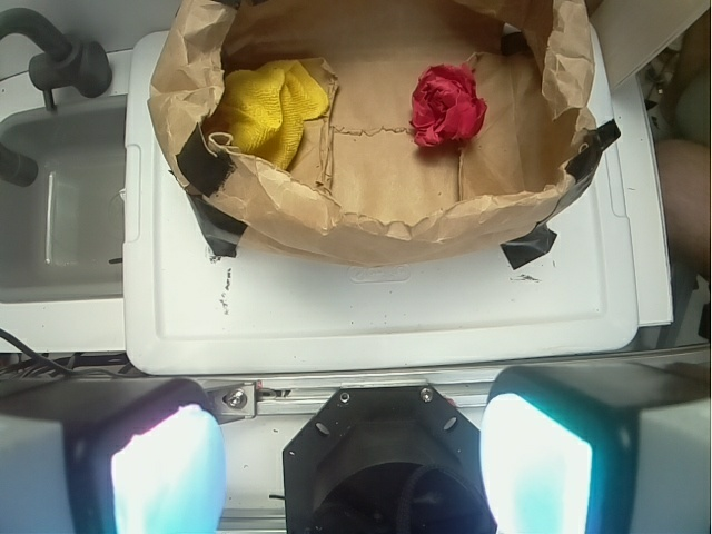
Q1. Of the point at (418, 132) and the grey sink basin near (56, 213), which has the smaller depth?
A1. The point at (418, 132).

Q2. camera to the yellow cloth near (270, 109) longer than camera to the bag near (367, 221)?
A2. Yes.

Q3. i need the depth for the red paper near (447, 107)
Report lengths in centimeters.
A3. 25.7 centimeters.

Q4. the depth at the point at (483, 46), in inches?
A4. 11.6 inches.

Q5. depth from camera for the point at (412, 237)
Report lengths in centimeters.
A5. 16.9 centimeters.

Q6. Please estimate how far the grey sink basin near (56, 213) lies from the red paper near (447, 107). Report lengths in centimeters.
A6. 35.3 centimeters.

